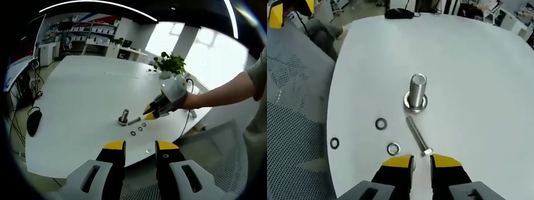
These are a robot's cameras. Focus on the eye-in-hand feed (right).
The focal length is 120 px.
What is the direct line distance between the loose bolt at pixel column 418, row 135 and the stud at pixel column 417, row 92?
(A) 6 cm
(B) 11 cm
(A) 6 cm

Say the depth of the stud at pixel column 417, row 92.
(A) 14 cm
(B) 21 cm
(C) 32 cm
(A) 14 cm

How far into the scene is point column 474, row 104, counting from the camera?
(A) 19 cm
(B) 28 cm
(A) 19 cm

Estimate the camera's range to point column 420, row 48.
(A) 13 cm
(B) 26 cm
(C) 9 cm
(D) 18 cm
(B) 26 cm

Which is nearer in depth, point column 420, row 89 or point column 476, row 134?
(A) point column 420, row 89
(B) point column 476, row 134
(A) point column 420, row 89

